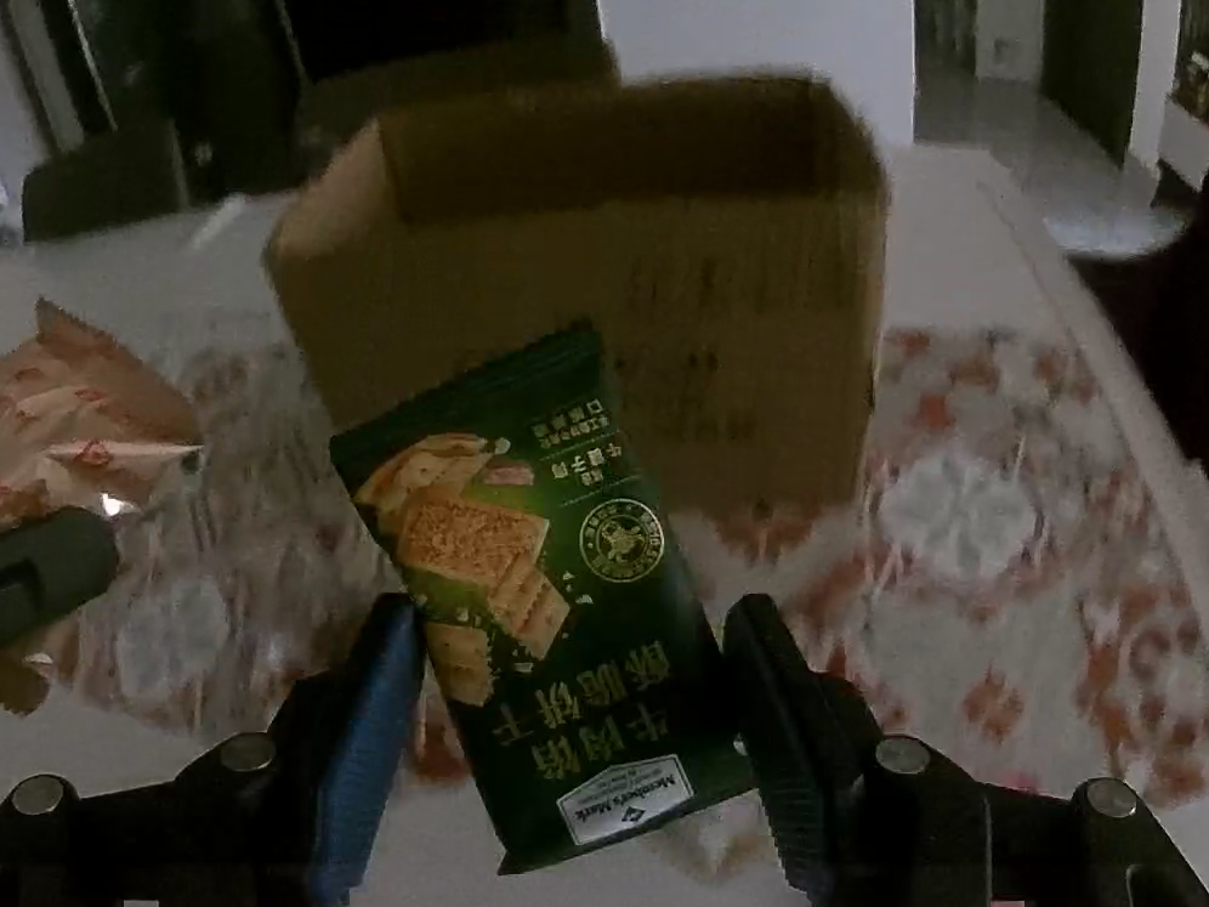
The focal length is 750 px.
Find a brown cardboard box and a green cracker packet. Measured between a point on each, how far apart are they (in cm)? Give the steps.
Brown cardboard box: pixel (715, 221), depth ≈ 23.2 cm
Green cracker packet: pixel (505, 491), depth ≈ 12.0 cm
Gap in the image plane ≈ 9.2 cm
Depth gap = 23.2 - 12.0 = 11.2 cm
Distance = sqrt(gap in the image plane^2 + depth gap^2) = sqrt(9.2^2 + 11.2^2) = 14.5 cm
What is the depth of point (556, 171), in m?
0.38
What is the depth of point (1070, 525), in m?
0.28
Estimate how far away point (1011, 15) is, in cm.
260.4
